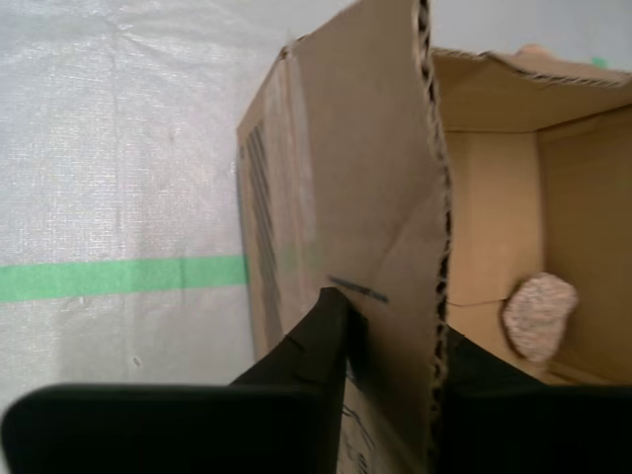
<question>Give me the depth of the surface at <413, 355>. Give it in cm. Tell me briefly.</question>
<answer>The camera sees the surface at <413, 355> at a depth of 7.3 centimetres.</answer>
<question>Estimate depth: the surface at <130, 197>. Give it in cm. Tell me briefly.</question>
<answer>From where the picture was taken, the surface at <130, 197> is about 21.3 centimetres away.</answer>
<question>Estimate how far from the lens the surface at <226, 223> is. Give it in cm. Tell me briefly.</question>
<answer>The surface at <226, 223> sits 23.2 centimetres from the camera.</answer>
